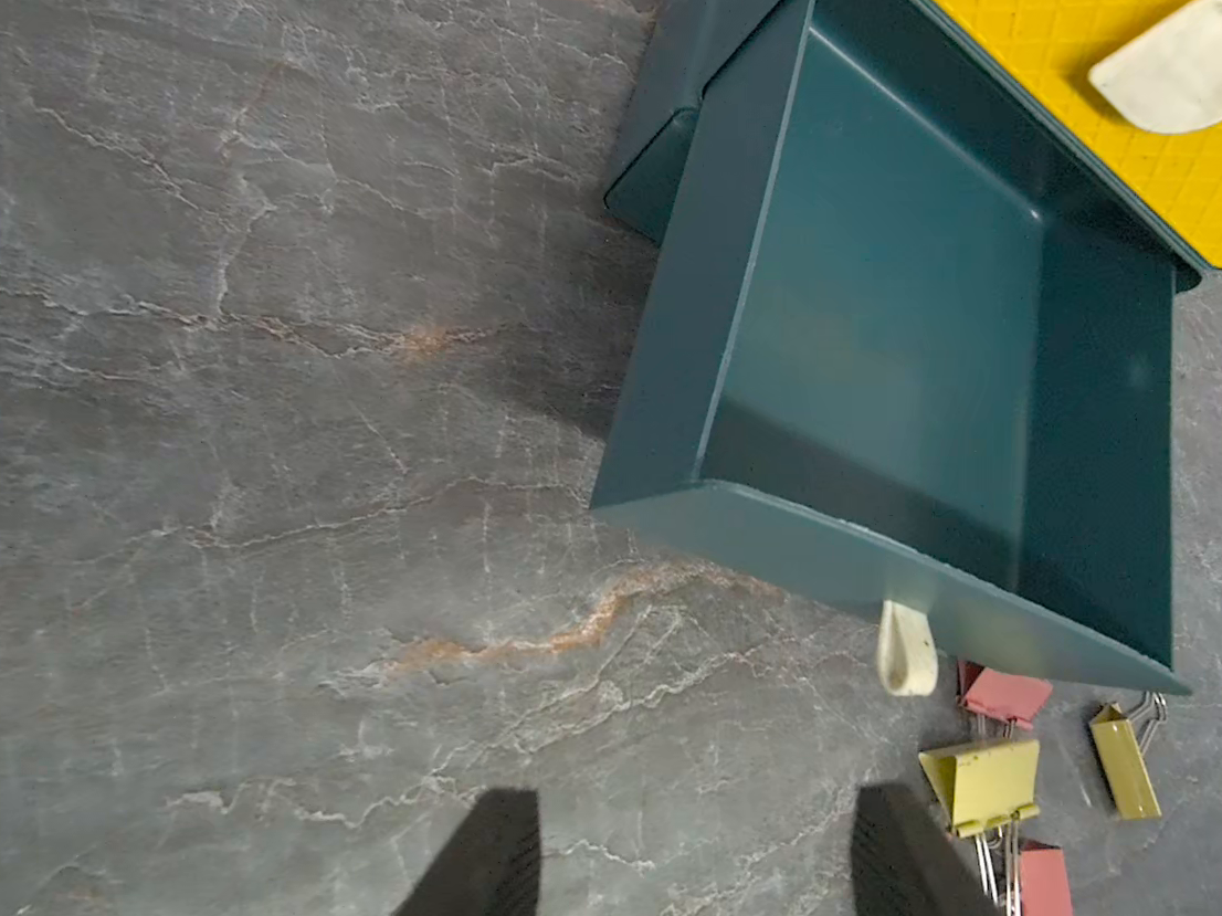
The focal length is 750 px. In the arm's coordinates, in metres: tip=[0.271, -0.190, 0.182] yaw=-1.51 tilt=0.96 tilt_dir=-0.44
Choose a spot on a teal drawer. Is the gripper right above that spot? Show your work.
Teal drawer: at (910, 346)
Going straight down, the gripper lands at: (374, 738)
Gap right in the image ≈ 0.158 m
Gap up in the image ≈ 0.127 m
Image right, in the arm's axes = (cos(yaw), sin(yaw)) = (cos(-1.51), sin(-1.51)) = (0.061, -0.998)
Image up, in the arm's axes = (-sin(yaw), cos(yaw)) = (0.998, 0.061)
Move = gap right × image right + gap up × image up = 0.158 × (0.061, -0.998) + 0.127 × (0.998, 0.061) = (0.136, -0.150) m
Goal = tip + move = (0.271, -0.190) + (0.136, -0.150) = (0.407, -0.340) m
Distance to move = √(0.136² + (-0.150)²) = 0.202 m
Lined up (within 0.02 m)? 0.202 ≥ 0.02, so no
